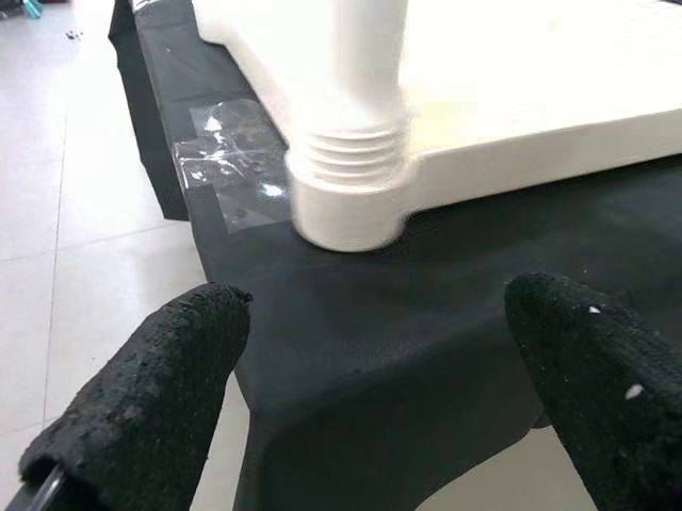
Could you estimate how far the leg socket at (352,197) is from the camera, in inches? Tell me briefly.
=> I'd estimate 6.9 inches.
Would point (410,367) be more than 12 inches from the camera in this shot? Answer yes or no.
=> no
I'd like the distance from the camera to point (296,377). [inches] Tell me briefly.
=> It's 5.7 inches away.
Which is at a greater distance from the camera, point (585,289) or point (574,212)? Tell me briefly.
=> point (574,212)
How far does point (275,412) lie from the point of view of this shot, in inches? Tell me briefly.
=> Roughly 5.5 inches from the viewpoint.
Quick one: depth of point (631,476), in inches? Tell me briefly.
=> Estimated at 2.4 inches.
